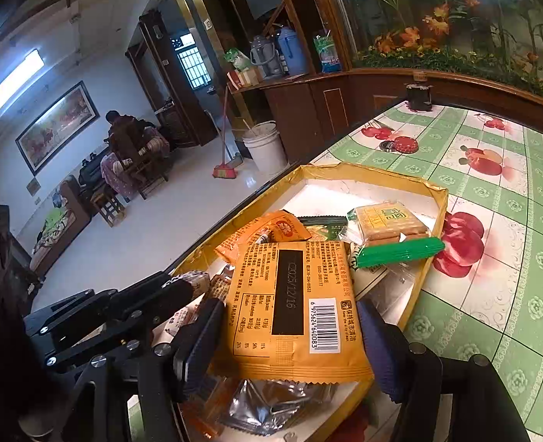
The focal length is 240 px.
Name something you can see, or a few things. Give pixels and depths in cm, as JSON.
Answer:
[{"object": "tray", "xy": [433, 190], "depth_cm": 18.0}, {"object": "green-ended cracker pack", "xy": [392, 227], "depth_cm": 15.4}, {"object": "orange pack", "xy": [294, 310], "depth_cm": 10.6}]

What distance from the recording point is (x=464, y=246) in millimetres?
168

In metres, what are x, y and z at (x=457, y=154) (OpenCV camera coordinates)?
(0.273, -0.106, 0.266)

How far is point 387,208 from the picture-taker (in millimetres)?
197

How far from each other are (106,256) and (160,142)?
1.630 meters

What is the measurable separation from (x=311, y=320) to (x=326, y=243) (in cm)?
5.8

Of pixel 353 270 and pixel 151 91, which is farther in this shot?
pixel 151 91

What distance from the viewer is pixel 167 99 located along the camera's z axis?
145.09 inches

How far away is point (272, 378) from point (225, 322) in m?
0.034

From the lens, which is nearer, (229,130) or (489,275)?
(489,275)

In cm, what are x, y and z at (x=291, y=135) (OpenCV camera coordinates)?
(13.6, -61.6, 163.6)

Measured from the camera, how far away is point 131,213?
2.642 metres

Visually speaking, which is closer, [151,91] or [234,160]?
[234,160]

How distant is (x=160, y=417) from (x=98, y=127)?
5065mm

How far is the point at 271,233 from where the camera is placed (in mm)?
205

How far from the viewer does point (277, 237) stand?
20.7 centimetres

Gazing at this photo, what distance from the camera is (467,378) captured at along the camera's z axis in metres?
0.046

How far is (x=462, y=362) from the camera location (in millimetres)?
54
